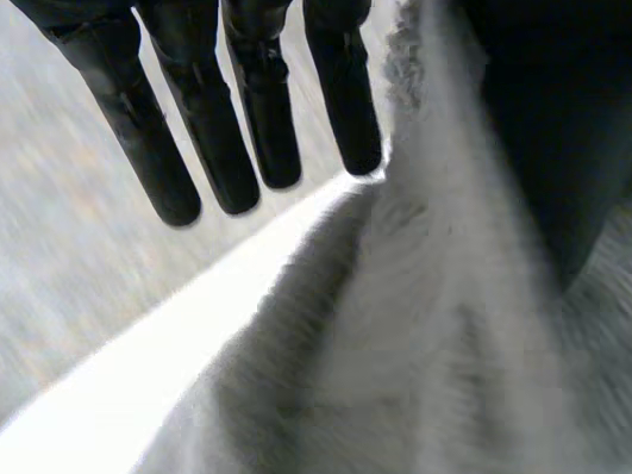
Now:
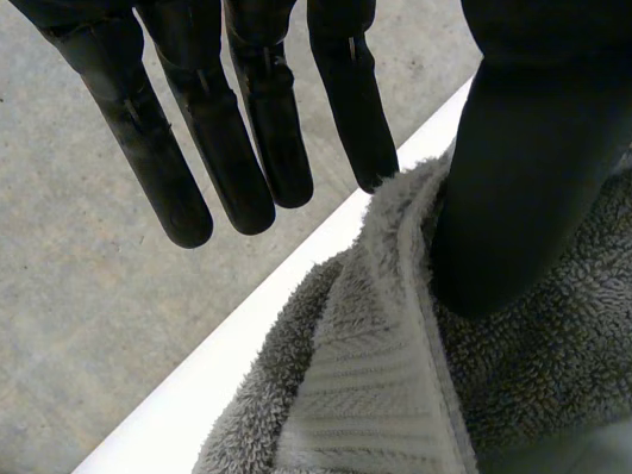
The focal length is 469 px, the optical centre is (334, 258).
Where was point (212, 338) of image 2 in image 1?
[191, 294]
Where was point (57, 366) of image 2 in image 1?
[21, 299]
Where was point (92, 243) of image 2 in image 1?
[75, 173]
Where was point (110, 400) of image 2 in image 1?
[73, 344]
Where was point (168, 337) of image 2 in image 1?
[144, 286]
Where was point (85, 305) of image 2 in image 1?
[59, 239]
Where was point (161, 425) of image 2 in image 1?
[125, 377]
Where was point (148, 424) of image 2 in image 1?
[111, 374]
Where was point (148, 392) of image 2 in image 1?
[115, 340]
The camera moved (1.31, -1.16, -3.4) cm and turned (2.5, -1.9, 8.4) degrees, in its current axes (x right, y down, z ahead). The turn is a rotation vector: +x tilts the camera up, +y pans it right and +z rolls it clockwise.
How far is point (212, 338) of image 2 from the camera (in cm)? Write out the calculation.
Same point in image 1: (191, 294)
Lens distortion: small
Without the rotation = (191, 294) rotated by (-2.5, 1.9, -8.4) degrees = (215, 333)
Shift in y = 333 - 338 = -5 px, too small to triangulate
Depth by eye ≈ 60.9 cm
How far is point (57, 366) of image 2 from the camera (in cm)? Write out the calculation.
Same point in image 1: (21, 299)
Lens distortion: small
Without the rotation = (21, 299) rotated by (-2.5, 1.9, -8.4) degrees = (52, 362)
Shift in x = 52 - 57 = -5 px, too small to triangulate
Depth by eye ≈ 57.7 cm
